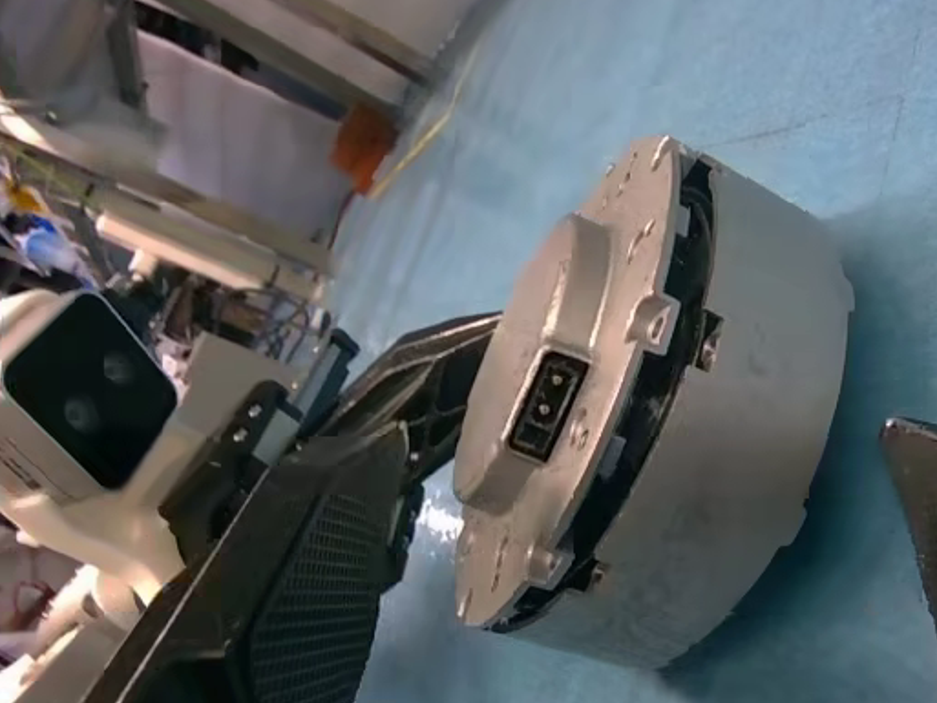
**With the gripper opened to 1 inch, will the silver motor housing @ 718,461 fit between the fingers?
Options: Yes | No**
No

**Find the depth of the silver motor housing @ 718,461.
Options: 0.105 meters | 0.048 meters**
0.105 meters

